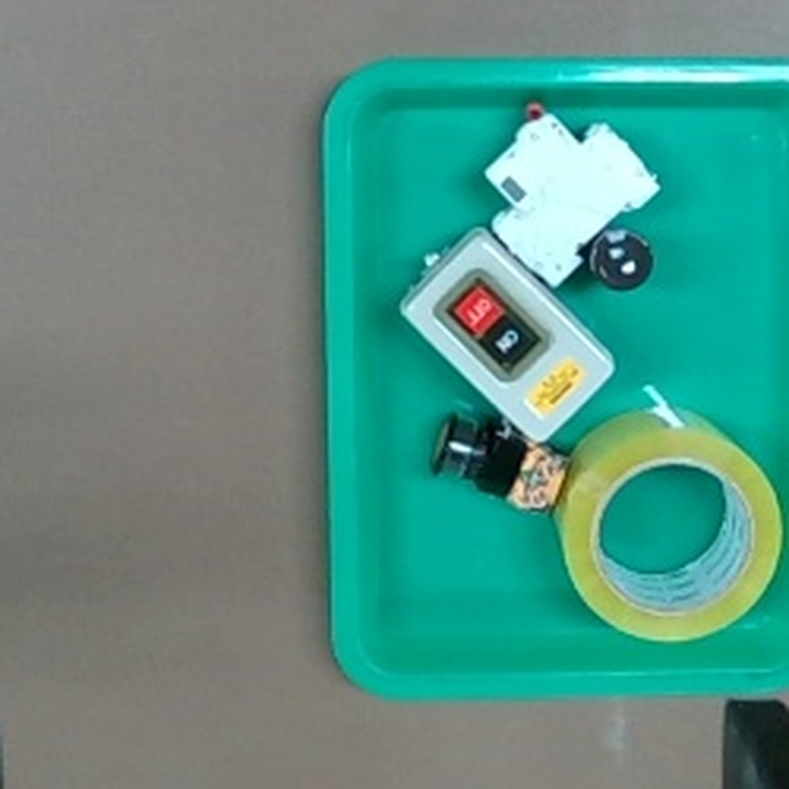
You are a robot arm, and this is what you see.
More than 6.5 cm wide: is that true of the tape?
Answer:
Yes
dist the green tray seen at (452, 598) to the tape seen at (683, 601)? No need to be exact.
Answer:
12 cm
Give the depth of the green tray relative to the camera. No need to be exact.
Answer:
66 cm
What's the camera's distance to the tape? No need to be exact.
Answer:
62 cm
